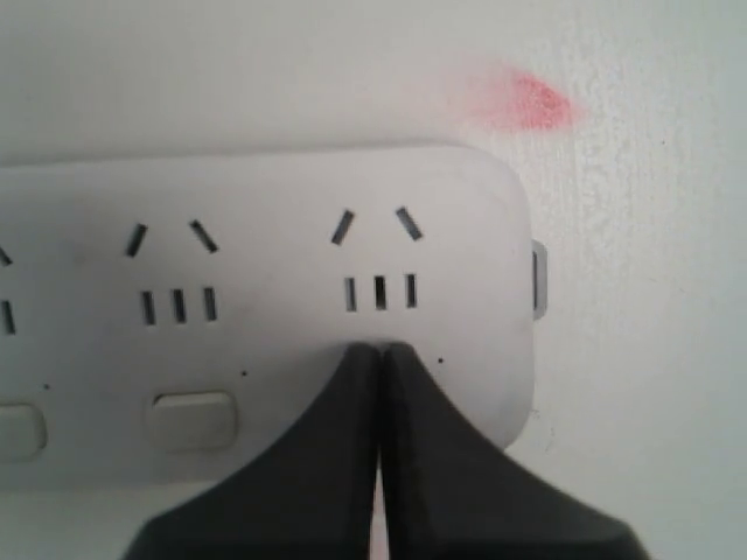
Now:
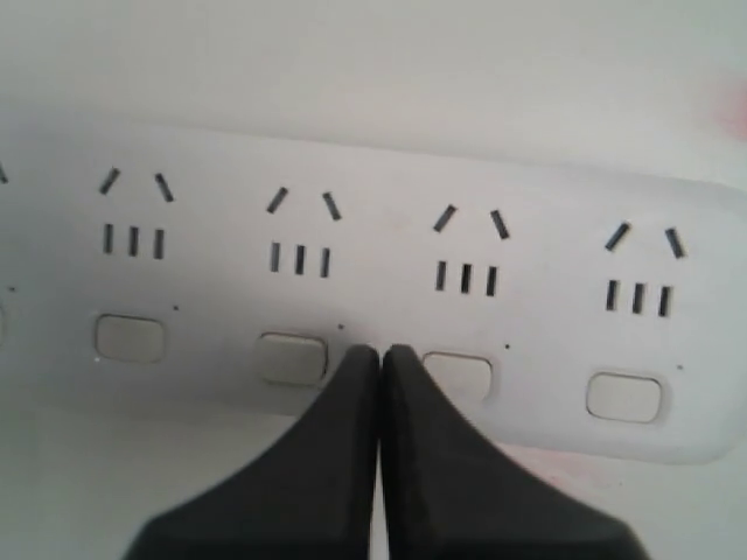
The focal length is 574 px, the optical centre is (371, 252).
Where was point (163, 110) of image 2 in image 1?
out of view
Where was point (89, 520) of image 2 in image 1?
out of view
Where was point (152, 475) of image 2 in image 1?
out of view
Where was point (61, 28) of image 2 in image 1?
out of view
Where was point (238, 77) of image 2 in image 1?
out of view
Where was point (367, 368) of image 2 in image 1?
on the gripper
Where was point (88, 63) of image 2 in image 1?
out of view
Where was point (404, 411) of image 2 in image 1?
on the gripper
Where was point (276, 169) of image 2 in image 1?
out of view
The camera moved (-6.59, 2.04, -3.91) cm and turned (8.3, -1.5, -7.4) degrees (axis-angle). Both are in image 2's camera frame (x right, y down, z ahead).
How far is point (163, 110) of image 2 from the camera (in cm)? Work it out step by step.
Same point in image 1: out of view, so can't triangulate
Depth by eye: about 15.9 cm
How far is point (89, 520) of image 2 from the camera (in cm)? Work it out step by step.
Same point in image 1: out of view, so can't triangulate
Depth by eye: about 17.3 cm
